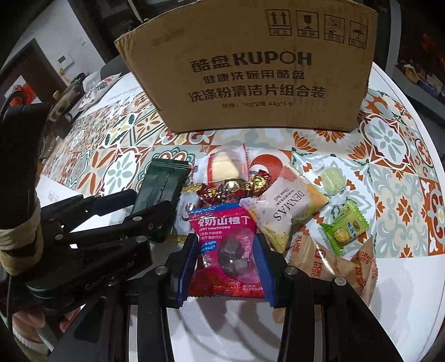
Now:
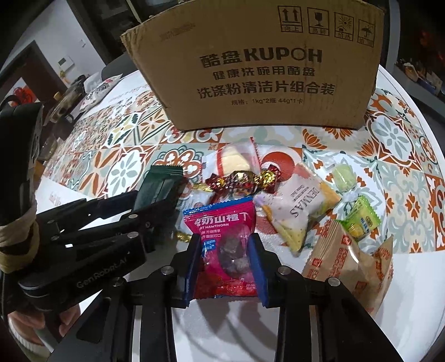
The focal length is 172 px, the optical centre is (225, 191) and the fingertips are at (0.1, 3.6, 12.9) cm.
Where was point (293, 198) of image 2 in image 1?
[277, 202]
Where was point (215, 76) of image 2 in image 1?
[206, 81]
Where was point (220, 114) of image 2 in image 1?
[212, 117]
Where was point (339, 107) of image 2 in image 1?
[330, 110]
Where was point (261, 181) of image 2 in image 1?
[252, 187]
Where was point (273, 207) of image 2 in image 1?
[257, 210]
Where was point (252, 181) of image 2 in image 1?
[244, 188]
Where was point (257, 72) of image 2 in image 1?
[246, 76]
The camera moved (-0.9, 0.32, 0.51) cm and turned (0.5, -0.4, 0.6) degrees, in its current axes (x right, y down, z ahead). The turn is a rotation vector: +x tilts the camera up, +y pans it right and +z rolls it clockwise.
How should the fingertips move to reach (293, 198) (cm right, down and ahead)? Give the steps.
In image 1: (277, 202)
Lens distortion: too large to triangulate
Depth by eye: about 11.1 cm
Right of the camera: about 4.7 cm
Down from the camera: about 0.5 cm
From the fingertips = (right, down, depth) - fingertips = (4.7, 0.5, 11.1) - (0.1, 3.6, 12.9) = (4.6, -3.1, -1.8) cm
Between the fingers? no
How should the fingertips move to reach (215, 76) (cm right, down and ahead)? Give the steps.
In image 1: (206, 81)
Lens distortion: too large to triangulate
Depth by eye: about 13.0 cm
Right of the camera: about -0.8 cm
Down from the camera: about -10.4 cm
From the fingertips = (right, down, depth) - fingertips = (-0.8, -10.4, 13.0) - (0.1, 3.6, 12.9) = (-0.9, -14.0, 0.1) cm
Between the fingers? no
